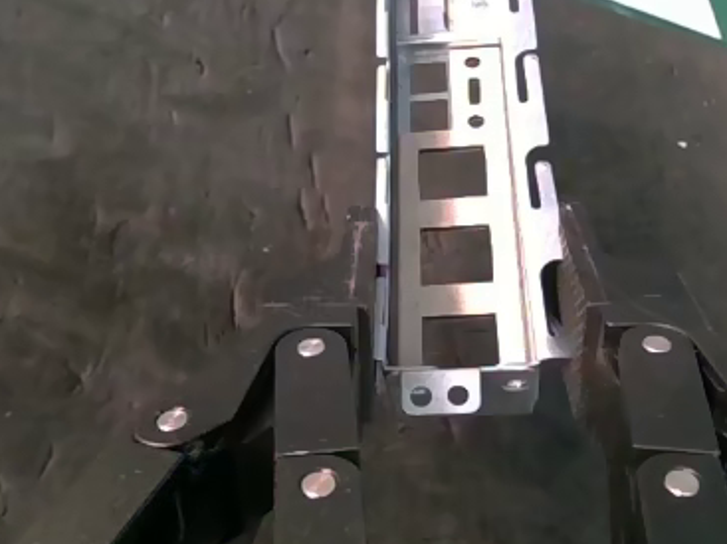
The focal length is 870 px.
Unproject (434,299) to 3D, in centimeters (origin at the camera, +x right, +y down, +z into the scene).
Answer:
(1.3, 0.5, 15.8)

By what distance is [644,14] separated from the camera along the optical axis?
0.31 m

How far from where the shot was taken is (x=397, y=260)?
6.39 inches

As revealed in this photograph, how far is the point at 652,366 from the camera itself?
0.11 m

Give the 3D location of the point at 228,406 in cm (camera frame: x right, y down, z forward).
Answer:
(-1.7, 1.7, 11.2)

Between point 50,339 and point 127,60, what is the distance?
0.217ft

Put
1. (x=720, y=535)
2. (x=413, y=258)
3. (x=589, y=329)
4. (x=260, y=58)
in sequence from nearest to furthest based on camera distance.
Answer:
1. (x=720, y=535)
2. (x=589, y=329)
3. (x=413, y=258)
4. (x=260, y=58)

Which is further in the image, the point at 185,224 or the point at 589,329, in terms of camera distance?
the point at 185,224

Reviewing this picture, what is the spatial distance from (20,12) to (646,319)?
0.461 ft

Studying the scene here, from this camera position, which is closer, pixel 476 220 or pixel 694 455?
pixel 694 455

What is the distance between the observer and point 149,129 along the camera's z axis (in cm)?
18.7

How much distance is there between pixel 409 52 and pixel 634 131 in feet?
0.40

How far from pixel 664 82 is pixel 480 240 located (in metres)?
0.17

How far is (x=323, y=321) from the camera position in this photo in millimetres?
129

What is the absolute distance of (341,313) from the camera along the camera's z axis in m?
0.13

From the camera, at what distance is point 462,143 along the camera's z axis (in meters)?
0.17

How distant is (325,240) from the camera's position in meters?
0.20

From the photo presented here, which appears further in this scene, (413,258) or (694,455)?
(413,258)

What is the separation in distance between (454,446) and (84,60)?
11.7cm

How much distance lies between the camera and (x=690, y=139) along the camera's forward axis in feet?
0.95

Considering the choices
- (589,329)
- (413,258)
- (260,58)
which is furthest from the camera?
(260,58)

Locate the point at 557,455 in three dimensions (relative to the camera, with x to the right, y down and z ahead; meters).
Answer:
(0.048, 0.045, 0.210)

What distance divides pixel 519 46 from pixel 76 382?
0.11 m
